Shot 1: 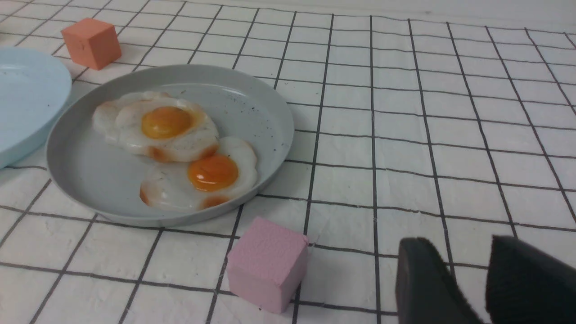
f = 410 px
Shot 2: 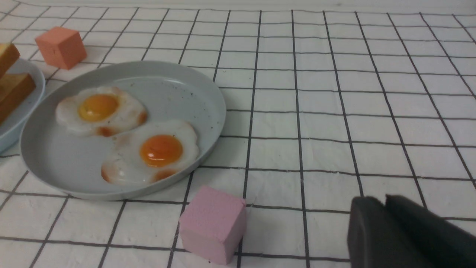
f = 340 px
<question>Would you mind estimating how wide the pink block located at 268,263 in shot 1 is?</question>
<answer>roughly 0.044 m</answer>
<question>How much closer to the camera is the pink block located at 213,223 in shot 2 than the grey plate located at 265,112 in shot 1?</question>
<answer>0.147 m</answer>
